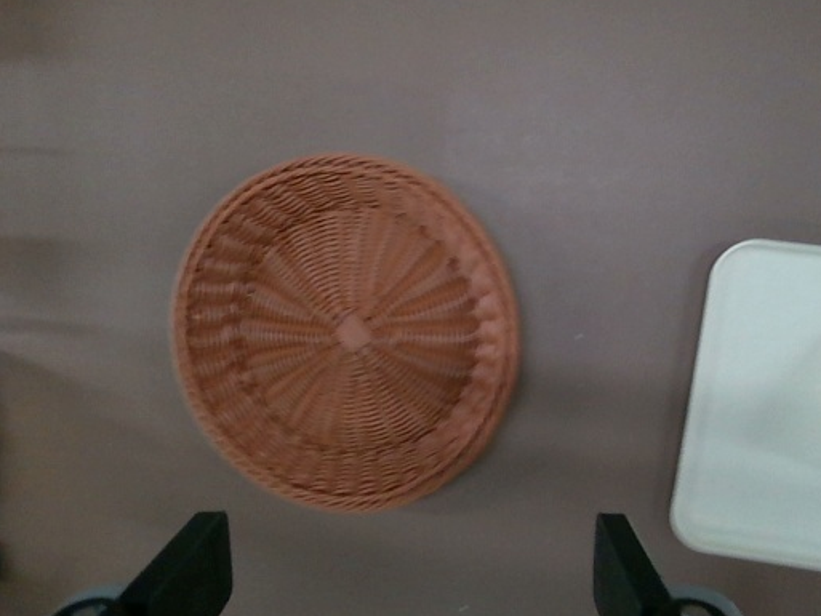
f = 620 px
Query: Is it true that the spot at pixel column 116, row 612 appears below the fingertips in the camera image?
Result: yes
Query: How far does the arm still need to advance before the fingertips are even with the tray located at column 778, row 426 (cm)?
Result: 34 cm
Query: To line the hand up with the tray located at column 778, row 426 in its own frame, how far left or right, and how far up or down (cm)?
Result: 28 cm to the right, 9 cm down
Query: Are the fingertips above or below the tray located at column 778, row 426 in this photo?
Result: below
